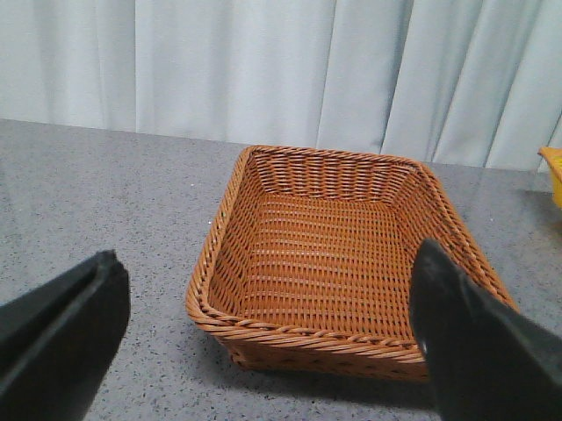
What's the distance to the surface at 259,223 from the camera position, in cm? roughly 50.4 cm
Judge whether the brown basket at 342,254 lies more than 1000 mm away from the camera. no
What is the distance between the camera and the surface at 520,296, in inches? roughly 17.6 in
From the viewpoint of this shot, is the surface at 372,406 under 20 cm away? no
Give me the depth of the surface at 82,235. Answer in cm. roughly 47.0 cm
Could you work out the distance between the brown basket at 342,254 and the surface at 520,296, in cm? roughly 18.5 cm
